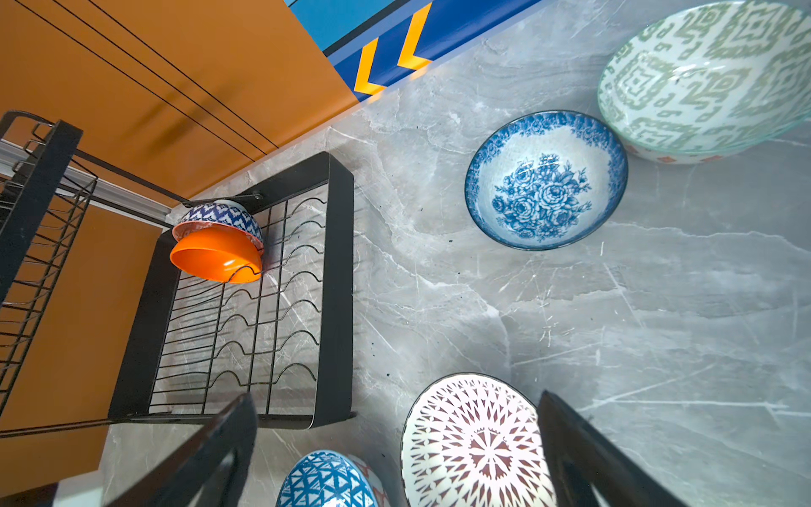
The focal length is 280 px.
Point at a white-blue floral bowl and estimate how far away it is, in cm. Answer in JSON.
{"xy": [547, 171], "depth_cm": 27.1}
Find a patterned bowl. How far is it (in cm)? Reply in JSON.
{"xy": [330, 479], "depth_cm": 25.1}
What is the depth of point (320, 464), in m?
0.251
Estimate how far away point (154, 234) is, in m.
0.730
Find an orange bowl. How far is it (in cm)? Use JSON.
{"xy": [232, 254], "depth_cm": 37.9}
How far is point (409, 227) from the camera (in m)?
0.346
